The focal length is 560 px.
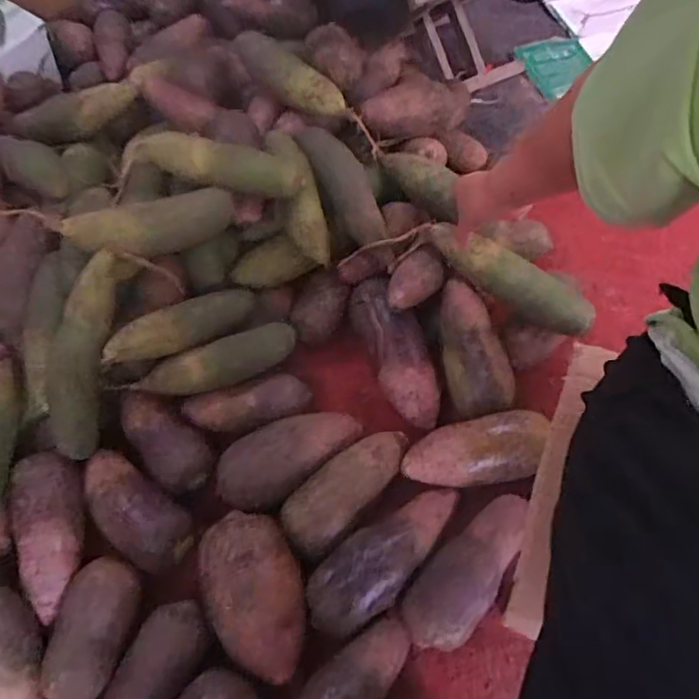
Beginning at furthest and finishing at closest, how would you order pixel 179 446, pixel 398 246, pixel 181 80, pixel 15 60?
pixel 15 60
pixel 181 80
pixel 398 246
pixel 179 446

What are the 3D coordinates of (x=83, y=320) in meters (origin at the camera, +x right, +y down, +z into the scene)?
(-0.290, -0.032, 0.613)

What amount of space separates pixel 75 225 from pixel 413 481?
466 mm

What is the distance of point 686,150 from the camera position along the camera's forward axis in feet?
0.642

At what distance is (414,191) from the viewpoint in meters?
0.740

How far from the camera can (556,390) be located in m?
0.708

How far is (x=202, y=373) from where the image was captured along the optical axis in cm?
65.5

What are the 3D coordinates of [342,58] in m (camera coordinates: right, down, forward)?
(-0.009, -0.410, 0.795)

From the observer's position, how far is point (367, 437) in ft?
2.119

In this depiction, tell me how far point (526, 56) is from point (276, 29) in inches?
19.27

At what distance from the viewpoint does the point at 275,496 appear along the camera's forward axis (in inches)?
23.88

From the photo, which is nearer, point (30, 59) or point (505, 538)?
point (505, 538)

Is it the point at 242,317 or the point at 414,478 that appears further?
the point at 242,317

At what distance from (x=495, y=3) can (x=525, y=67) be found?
0.217m

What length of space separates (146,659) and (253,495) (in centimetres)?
17.6

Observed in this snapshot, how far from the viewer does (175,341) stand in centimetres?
64.7

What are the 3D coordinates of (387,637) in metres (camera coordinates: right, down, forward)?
(0.037, 0.274, 0.537)

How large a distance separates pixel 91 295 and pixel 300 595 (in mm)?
385

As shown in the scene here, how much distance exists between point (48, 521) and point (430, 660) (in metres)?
0.415

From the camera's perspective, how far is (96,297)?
2.029ft

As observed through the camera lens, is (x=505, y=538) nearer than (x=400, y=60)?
Yes

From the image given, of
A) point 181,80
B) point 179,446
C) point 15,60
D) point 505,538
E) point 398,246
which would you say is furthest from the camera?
point 15,60

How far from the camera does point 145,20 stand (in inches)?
43.48
